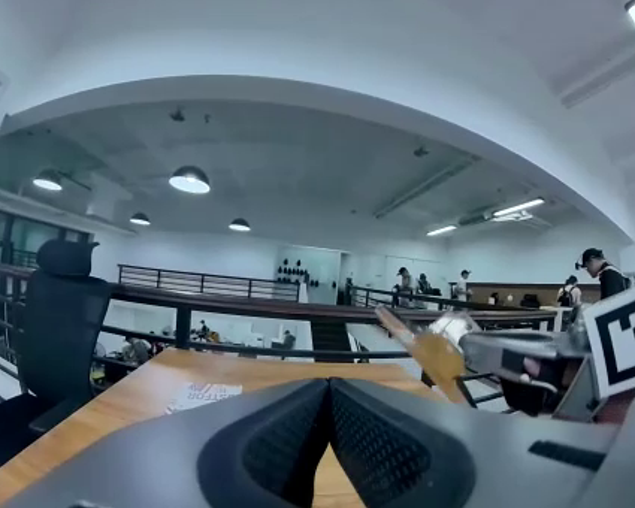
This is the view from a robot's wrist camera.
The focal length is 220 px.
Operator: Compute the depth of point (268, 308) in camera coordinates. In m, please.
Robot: Roughly 1.051 m from the viewpoint.
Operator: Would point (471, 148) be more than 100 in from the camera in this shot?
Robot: no
